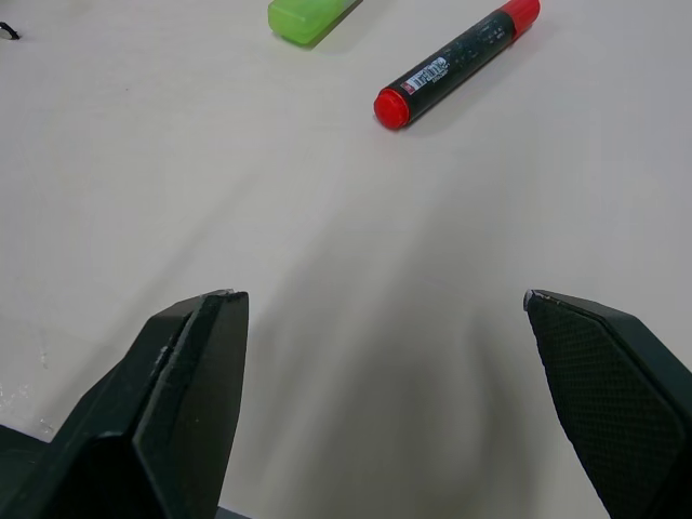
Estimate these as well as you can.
[request] How far into the scene is point (479, 469), counting from the camera? (in cm) Reply in plain English.
[reply] Depth: 11.6 cm.
[request] So how far away from us is point (639, 481) in this picture? (in cm) Reply in plain English.
[reply] 6.4 cm or so.
[request] what's the real distance point (449, 264) to point (639, 481)
(in cm) Reply in plain English.
[reply] roughly 9.2 cm
[request] Estimate the distance between the camera and point (58, 325). (in cm) Reply in plain English.
[reply] Its depth is about 13.4 cm.
